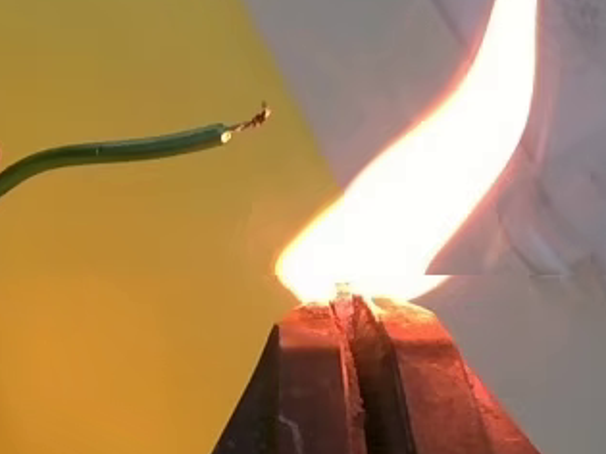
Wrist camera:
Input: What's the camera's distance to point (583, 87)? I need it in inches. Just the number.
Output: 22.2
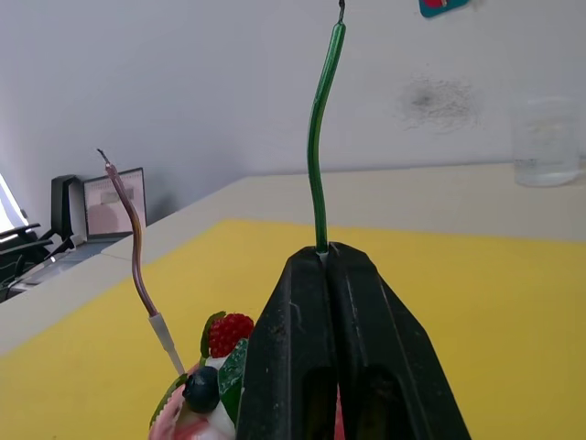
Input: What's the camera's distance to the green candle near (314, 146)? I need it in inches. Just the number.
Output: 3.7
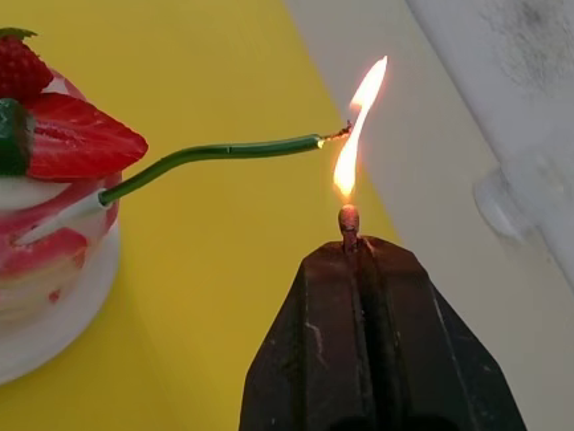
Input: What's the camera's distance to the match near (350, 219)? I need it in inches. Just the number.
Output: 4.0
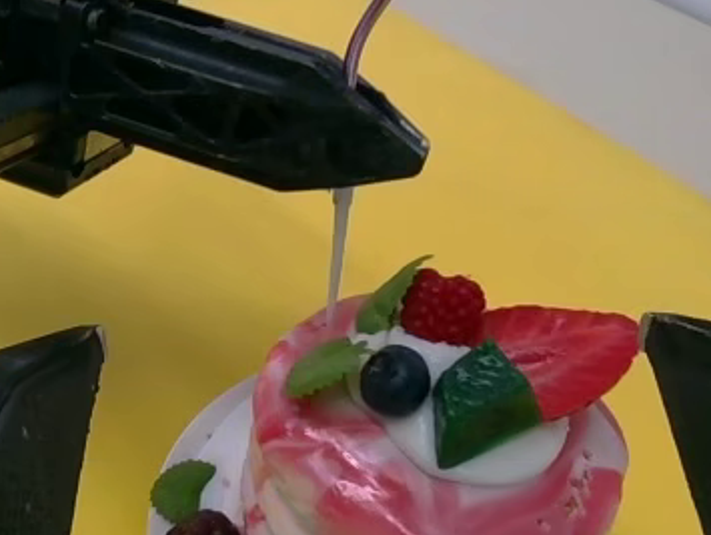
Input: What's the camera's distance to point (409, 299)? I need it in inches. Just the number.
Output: 6.7
